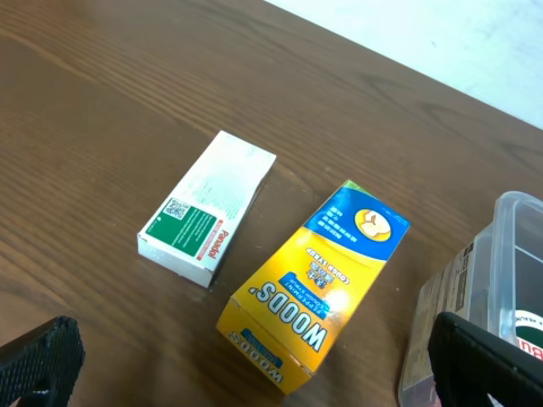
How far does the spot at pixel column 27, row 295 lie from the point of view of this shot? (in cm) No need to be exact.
20 cm

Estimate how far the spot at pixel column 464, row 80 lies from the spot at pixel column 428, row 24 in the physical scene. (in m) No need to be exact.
0.10 m

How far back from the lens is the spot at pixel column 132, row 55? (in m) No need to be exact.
0.37 m

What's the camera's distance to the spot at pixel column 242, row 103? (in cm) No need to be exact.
38 cm

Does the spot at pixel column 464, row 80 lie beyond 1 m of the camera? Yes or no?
no

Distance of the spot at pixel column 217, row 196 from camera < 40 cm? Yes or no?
yes

